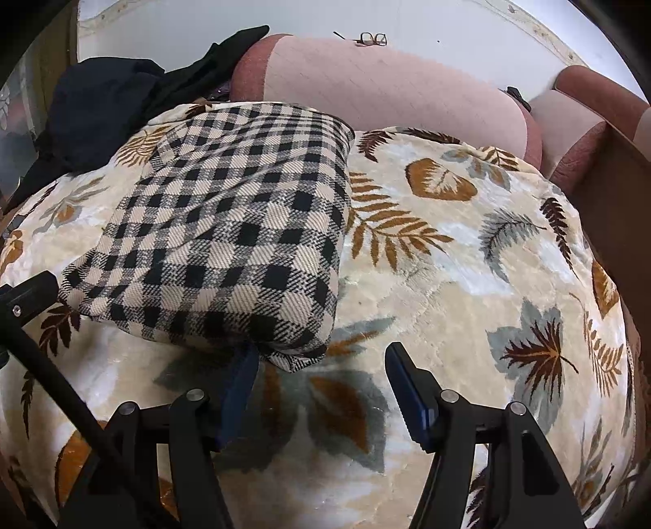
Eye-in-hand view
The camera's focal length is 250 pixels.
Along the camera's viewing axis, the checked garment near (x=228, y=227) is 131 mm out.
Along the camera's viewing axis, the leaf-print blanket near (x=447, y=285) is 198 mm out.
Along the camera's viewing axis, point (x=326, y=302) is 132 mm out.
